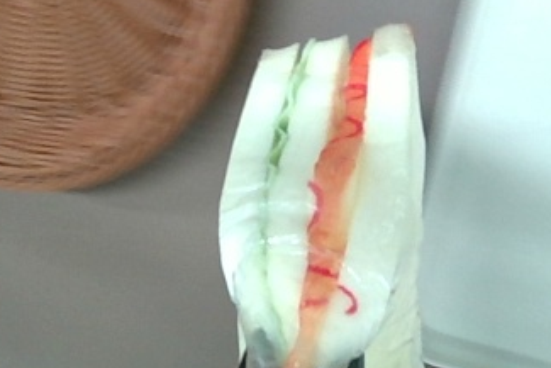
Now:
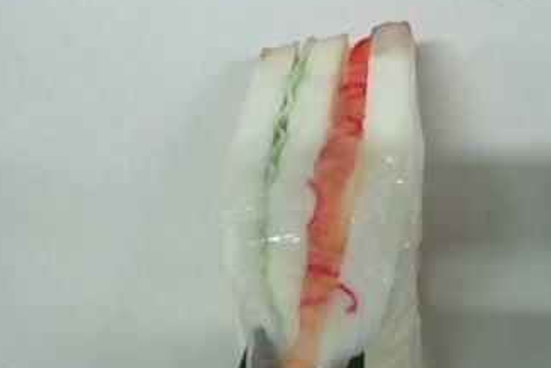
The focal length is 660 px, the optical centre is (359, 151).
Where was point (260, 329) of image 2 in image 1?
moved
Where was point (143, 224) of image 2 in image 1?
out of view
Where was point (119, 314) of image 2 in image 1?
out of view
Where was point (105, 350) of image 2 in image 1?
out of view
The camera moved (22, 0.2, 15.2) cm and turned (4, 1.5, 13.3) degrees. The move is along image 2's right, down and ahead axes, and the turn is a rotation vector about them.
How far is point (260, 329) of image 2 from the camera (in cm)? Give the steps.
Same point in image 1: it moved, so can't triangulate
Depth by eye ≈ 13.5 cm
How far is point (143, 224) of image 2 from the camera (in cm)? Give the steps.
Same point in image 1: out of view, so can't triangulate
Depth by eye ≈ 23.5 cm
